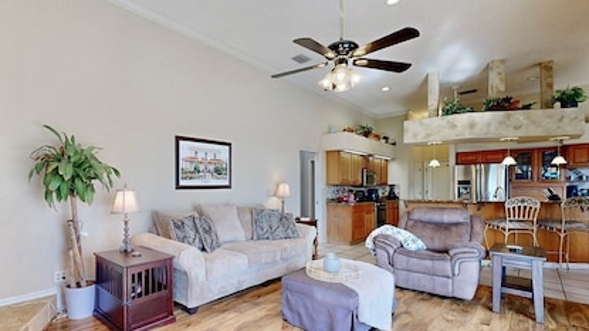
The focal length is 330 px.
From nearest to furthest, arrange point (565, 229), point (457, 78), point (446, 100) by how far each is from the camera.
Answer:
point (565, 229), point (457, 78), point (446, 100)

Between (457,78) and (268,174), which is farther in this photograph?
(457,78)

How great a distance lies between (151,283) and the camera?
2.75 metres

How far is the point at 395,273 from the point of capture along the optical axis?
422 centimetres

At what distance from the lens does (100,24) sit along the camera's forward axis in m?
3.41

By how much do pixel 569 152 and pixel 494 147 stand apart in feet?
4.11

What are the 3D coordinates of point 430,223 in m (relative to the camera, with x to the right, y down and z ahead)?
(1.70, 0.78, 4.65)

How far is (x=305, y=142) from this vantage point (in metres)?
7.09

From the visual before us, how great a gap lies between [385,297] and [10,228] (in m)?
3.49

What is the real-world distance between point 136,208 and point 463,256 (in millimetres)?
3530

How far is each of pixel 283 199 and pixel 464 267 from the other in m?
3.06

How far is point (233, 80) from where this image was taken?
5.26 metres

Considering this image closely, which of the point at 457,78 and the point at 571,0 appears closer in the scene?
the point at 571,0

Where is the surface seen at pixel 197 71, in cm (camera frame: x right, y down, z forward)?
(-144, -134, 461)

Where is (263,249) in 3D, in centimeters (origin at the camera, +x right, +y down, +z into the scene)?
(-43, 105, 401)

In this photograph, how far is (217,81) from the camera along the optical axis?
496 centimetres

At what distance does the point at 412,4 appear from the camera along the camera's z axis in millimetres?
4229

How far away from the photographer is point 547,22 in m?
4.99

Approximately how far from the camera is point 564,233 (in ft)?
18.9

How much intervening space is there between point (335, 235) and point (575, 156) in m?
5.15

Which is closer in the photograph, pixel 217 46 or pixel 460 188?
pixel 217 46

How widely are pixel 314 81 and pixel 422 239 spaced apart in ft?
12.7

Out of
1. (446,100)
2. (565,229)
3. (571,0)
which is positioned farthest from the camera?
(446,100)
